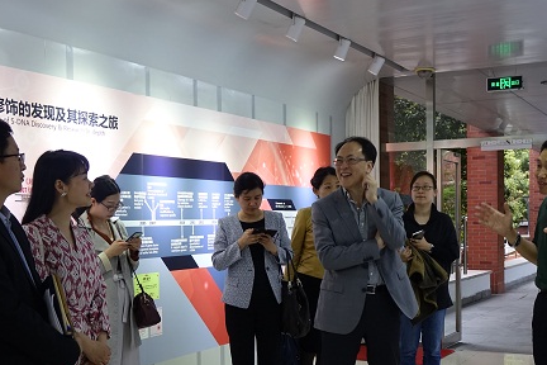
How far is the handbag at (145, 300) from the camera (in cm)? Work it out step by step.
Opposite edges: (135, 273), (156, 325)
Actual span ≈ 34.5 cm
Span in the image = sqrt((156 - 135)^2 + (325 - 273)^2) = 56 px
Focal length ≈ 760 px
Depth = focal length * actual span / span in the image = 760 * 34.5 / 56 = 468.2 cm
